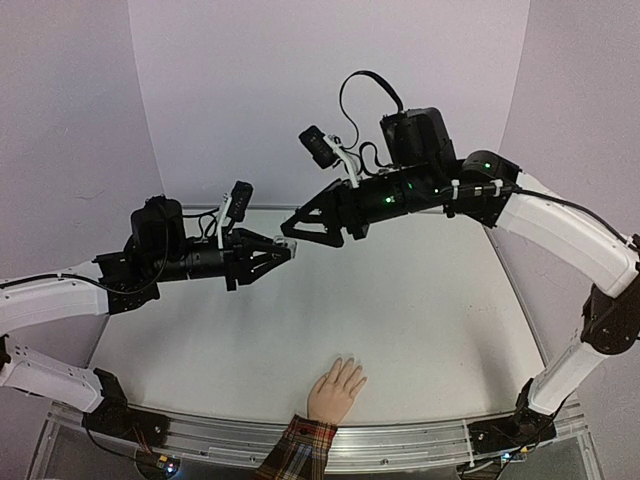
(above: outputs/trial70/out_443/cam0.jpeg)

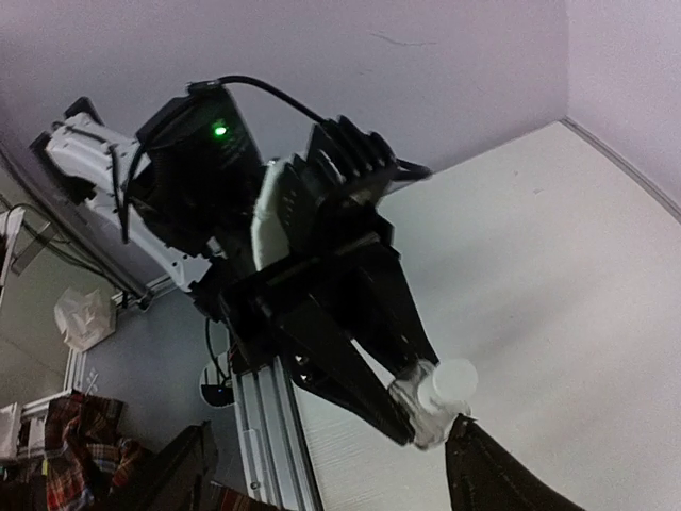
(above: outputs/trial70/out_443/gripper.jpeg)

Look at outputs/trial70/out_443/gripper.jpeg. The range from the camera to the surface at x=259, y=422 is 48.9 cm.
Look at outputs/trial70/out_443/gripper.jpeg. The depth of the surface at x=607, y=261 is 45.4 cm.
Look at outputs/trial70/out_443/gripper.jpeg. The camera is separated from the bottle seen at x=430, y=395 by 12.1 cm.
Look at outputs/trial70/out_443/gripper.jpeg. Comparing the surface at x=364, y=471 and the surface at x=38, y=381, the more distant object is the surface at x=38, y=381.
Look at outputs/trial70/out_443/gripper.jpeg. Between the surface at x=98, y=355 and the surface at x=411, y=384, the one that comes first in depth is the surface at x=411, y=384.
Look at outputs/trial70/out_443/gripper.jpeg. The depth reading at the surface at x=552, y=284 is 47.1 cm.
